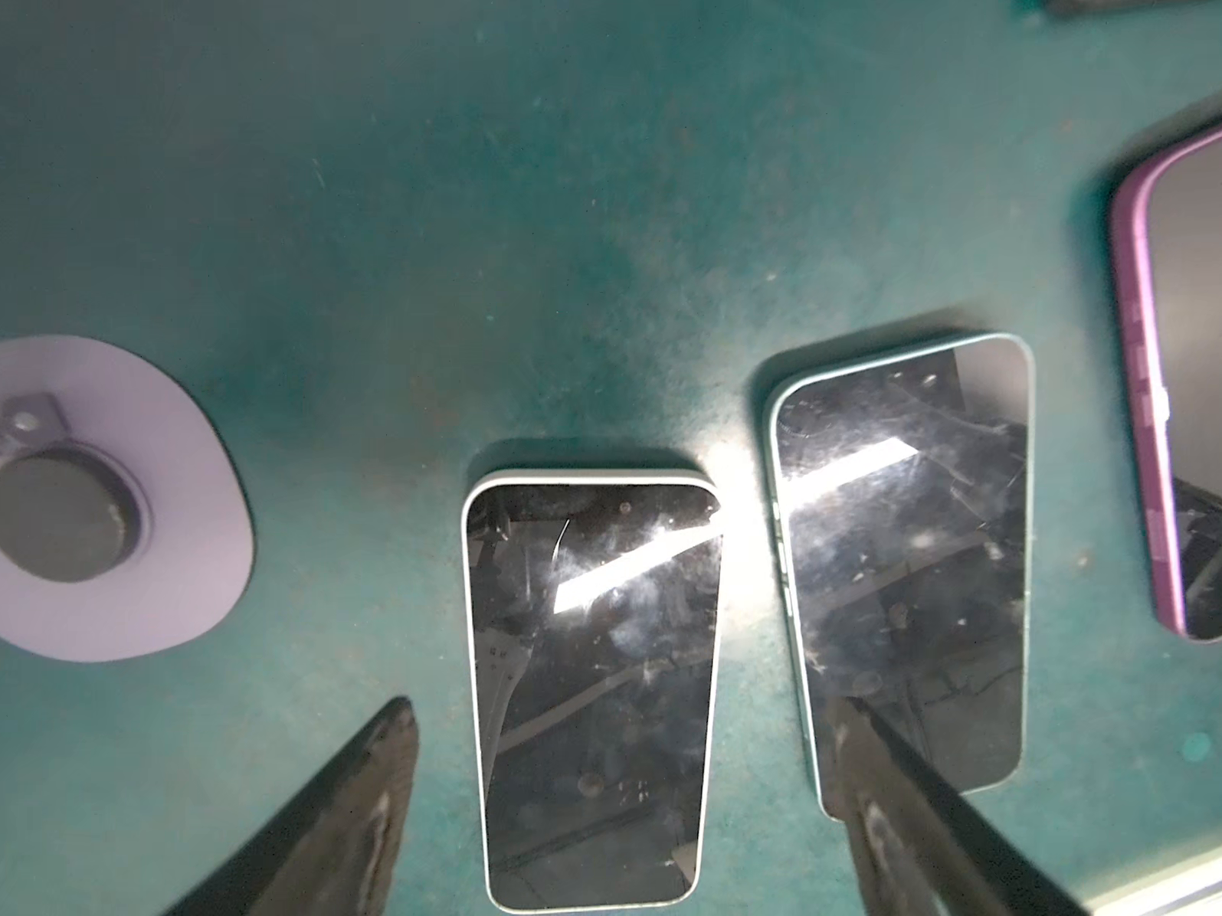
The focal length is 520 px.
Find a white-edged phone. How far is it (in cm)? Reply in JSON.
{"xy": [587, 633], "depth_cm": 15.3}
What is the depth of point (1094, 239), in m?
0.139
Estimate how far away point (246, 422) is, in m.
0.135
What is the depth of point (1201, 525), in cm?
15.8
